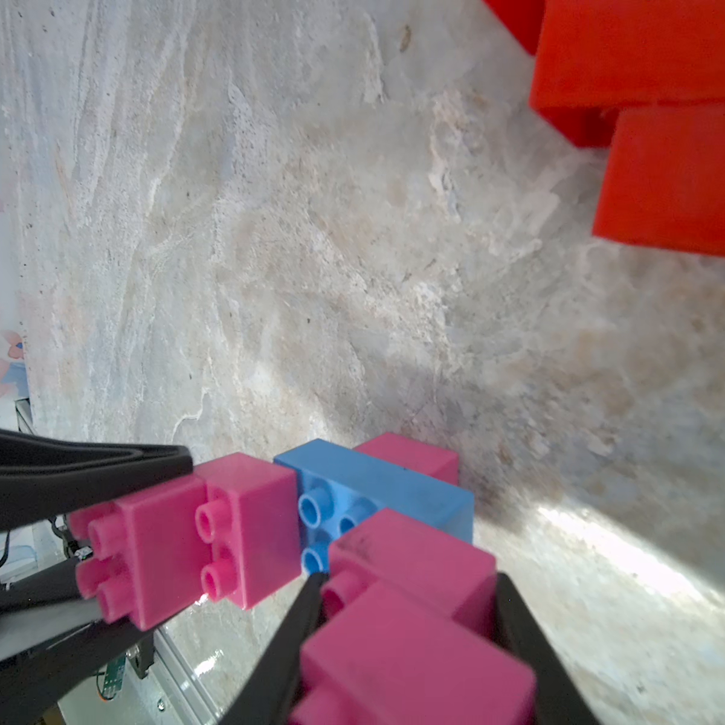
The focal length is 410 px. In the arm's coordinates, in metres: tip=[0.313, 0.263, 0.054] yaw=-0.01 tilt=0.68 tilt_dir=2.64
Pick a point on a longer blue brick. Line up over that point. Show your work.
Longer blue brick: pixel (349, 484)
Where the gripper would land: (498, 516)
Offset right in the picture ~ -0.028 m
Offset up in the picture ~ 0.016 m
Picture right, in the arm's axes = (cos(yaw), sin(yaw)) = (cos(-0.01), sin(-0.01)) = (1.000, -0.010)
Picture up, in the arm's axes = (-sin(yaw), cos(yaw)) = (0.010, 1.000)
Move = offset right * picture right + offset up * picture up = -0.028 * (1.000, -0.010) + 0.016 * (0.010, 1.000) = (-0.028, 0.016) m
Target = tip + move = (0.313, 0.263) + (-0.028, 0.016) = (0.285, 0.279) m
Distance to move = sqrt((-0.028)**2 + 0.016**2) = 0.032 m
Already lined up (within 0.02 m)? 0.032 >= 0.02, so no
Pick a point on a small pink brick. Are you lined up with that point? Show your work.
Small pink brick: pixel (244, 519)
Where the gripper would land: (498, 516)
Offset right in the picture ~ -0.046 m
Offset up in the picture ~ 0.010 m
Picture right, in the arm's axes = (cos(yaw), sin(yaw)) = (cos(-0.01), sin(-0.01)) = (1.000, -0.010)
Picture up, in the arm's axes = (-sin(yaw), cos(yaw)) = (0.010, 1.000)
Move = offset right * picture right + offset up * picture up = -0.046 * (1.000, -0.010) + 0.010 * (0.010, 1.000) = (-0.046, 0.010) m
Target = tip + move = (0.313, 0.263) + (-0.046, 0.010) = (0.267, 0.273) m
Distance to move = sqrt((-0.046)**2 + 0.010**2) = 0.047 m
Lined up (within 0.02 m)? 0.047 >= 0.02, so no
